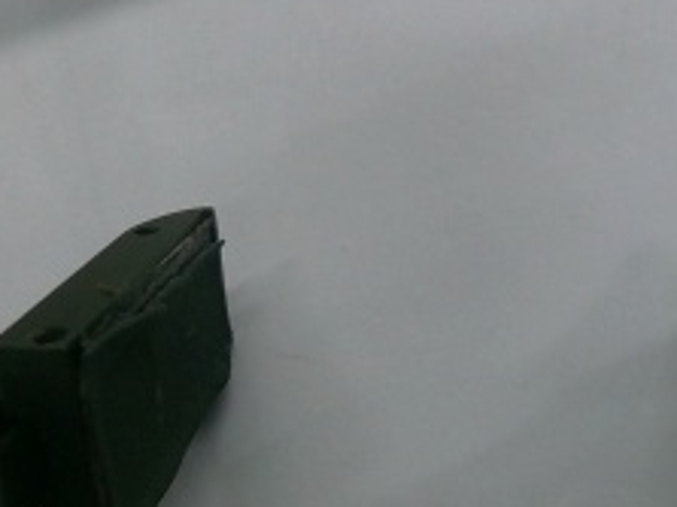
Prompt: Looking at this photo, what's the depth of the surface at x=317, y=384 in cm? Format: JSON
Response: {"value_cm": 10.3}

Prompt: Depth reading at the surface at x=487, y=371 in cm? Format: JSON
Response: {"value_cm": 10.0}

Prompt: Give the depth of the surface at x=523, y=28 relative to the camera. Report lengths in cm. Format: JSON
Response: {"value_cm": 12.9}

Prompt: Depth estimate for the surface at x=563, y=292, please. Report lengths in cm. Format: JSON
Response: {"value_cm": 10.4}

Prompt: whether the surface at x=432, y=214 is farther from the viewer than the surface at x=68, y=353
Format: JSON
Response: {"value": true}

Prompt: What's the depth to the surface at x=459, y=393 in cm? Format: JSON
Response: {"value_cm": 10.0}

